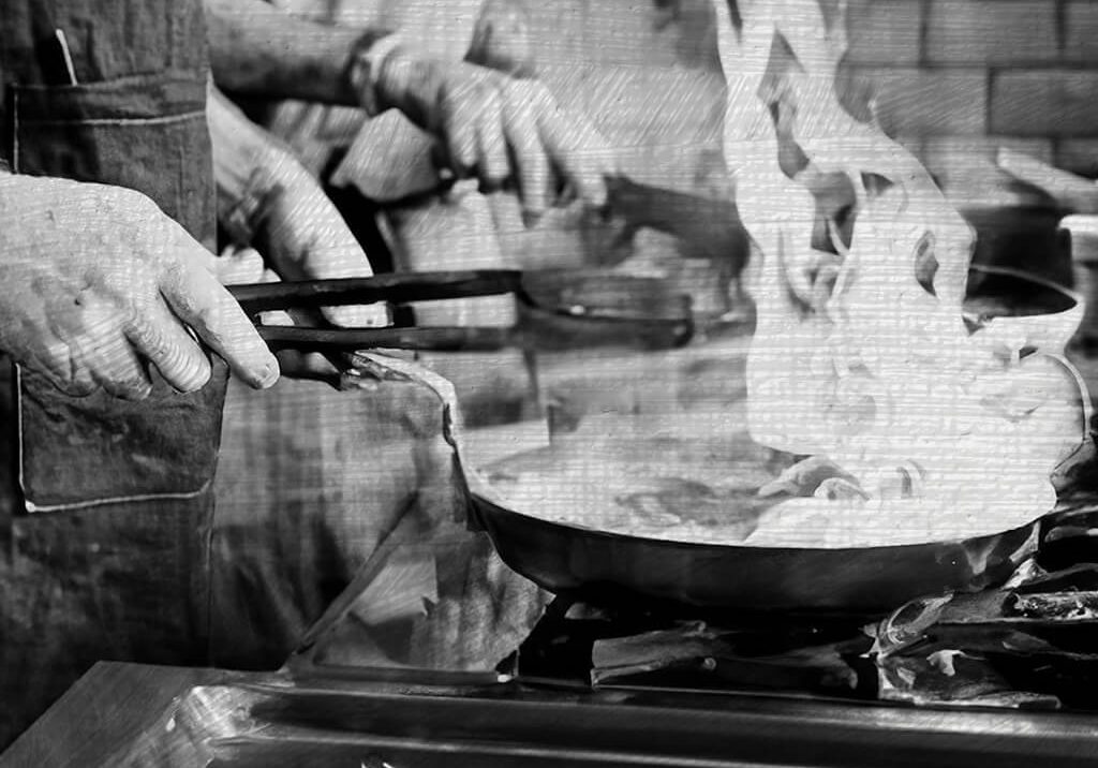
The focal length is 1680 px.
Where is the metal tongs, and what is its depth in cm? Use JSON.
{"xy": [462, 339], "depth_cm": 79.7}
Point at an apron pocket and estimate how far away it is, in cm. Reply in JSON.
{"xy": [183, 190], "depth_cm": 80.0}
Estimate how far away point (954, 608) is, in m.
0.758
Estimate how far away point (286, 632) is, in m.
0.832
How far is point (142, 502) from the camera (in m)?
0.829
